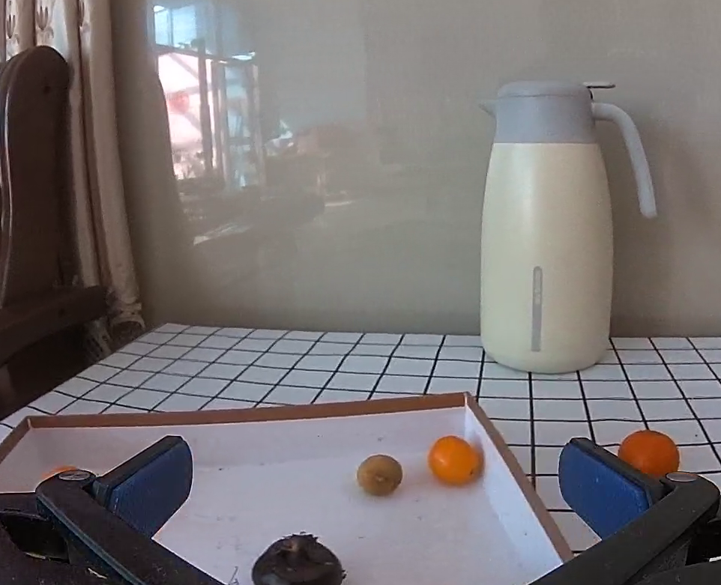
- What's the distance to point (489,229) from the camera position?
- Approx. 52 centimetres.
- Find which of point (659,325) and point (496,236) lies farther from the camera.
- Point (659,325).
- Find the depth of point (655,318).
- Approx. 60 centimetres.
